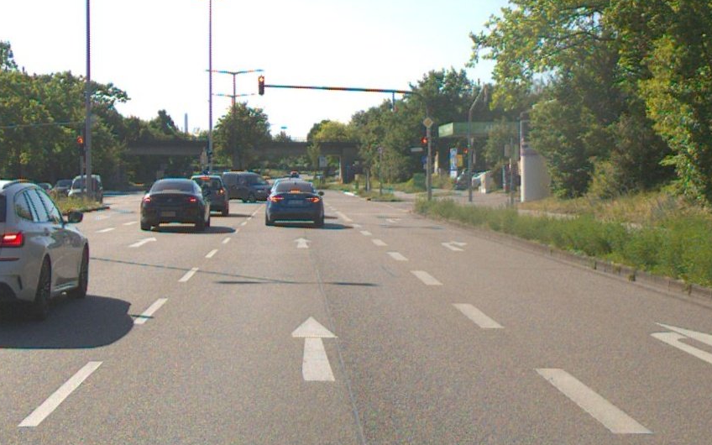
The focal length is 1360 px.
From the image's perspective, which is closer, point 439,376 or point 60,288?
point 439,376

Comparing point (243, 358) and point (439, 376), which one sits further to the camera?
point (243, 358)

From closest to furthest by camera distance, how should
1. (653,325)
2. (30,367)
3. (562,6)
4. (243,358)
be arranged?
(30,367), (243,358), (653,325), (562,6)

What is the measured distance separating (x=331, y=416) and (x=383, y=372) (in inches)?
80.4

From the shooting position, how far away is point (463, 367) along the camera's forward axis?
446 inches

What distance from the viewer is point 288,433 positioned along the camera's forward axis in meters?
8.14

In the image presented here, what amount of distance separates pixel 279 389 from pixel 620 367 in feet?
10.3

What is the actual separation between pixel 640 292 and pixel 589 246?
21.4ft

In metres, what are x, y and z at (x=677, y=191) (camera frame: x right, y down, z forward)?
(9.30, -0.86, 39.41)

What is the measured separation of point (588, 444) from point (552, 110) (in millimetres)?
45721

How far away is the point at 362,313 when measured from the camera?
1554 cm

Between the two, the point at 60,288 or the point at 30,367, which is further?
the point at 60,288

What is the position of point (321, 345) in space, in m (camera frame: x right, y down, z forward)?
(-0.32, 1.08, 12.53)

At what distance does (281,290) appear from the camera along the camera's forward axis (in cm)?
1856

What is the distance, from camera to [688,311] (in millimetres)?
16543

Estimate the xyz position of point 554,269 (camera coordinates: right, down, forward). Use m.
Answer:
(3.49, 0.78, 24.00)

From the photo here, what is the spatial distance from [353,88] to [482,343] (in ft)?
169

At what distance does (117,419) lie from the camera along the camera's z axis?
8581mm

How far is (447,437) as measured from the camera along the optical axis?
809 cm

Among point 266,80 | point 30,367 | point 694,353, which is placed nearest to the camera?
point 30,367

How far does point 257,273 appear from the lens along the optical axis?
21979 millimetres

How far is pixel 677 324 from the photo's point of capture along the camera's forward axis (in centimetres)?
1497

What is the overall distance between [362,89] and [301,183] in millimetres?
20693
